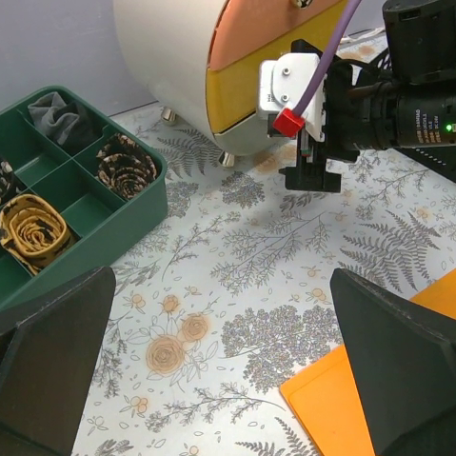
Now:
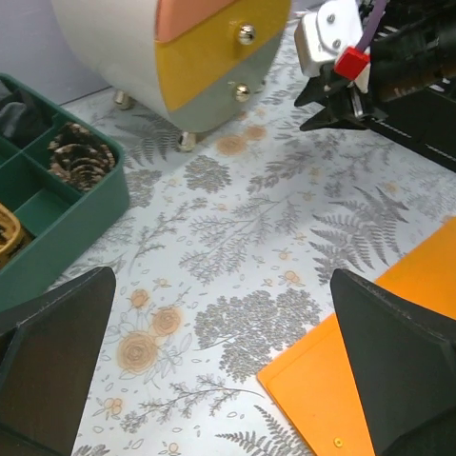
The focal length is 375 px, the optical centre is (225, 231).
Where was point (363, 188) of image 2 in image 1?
[394, 213]
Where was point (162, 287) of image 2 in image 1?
[192, 294]
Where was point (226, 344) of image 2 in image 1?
[250, 354]
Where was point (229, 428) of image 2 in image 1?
[249, 437]
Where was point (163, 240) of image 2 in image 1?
[196, 250]
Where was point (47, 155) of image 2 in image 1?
[95, 163]
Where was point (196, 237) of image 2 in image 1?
[228, 249]
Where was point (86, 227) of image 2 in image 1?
[126, 232]
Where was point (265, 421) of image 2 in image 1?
[284, 433]
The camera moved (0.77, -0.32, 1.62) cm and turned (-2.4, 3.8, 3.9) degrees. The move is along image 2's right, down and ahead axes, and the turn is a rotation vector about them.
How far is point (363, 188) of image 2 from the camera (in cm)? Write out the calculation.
Match in image 1: (394, 213)
Lens distortion: small
With the camera's turn undone = (394, 213) rotated by (2.4, -3.8, -3.9) degrees = (363, 188)
Disparity in x = 363 − 363 = 0 px, too small to triangulate
Depth ≈ 47.0 cm
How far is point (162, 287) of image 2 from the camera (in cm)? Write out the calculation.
Match in image 1: (192, 294)
Lens distortion: small
With the camera's turn undone = (192, 294) rotated by (2.4, -3.8, -3.9) degrees = (171, 281)
Disparity in x = 171 − 162 = 9 px, too small to triangulate
Depth ≈ 40.3 cm
